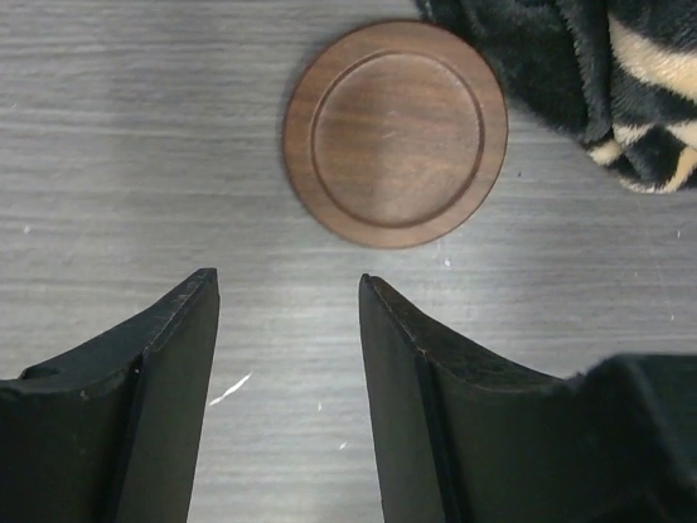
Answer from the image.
The dark brown coaster is approximately 87 millimeters in width.
Seen from the camera, the dark brown coaster lies at a depth of 193 millimeters.
